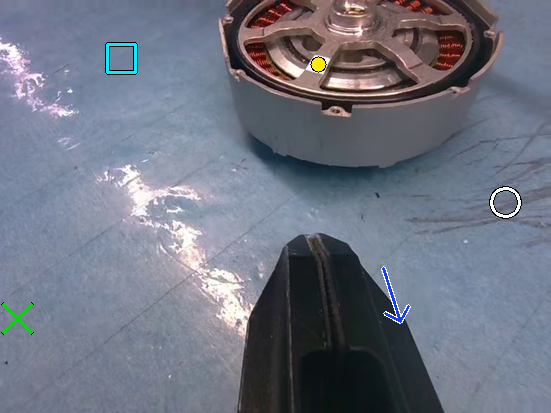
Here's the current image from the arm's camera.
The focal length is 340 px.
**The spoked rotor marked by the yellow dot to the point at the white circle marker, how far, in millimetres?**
about 78 millimetres

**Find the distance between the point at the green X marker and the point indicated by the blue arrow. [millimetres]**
about 107 millimetres

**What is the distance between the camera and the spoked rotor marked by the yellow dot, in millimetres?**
about 110 millimetres

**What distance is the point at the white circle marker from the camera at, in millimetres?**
about 113 millimetres

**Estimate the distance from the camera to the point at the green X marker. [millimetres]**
about 100 millimetres

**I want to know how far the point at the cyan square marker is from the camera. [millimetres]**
about 171 millimetres

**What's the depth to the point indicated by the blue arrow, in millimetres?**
about 68 millimetres

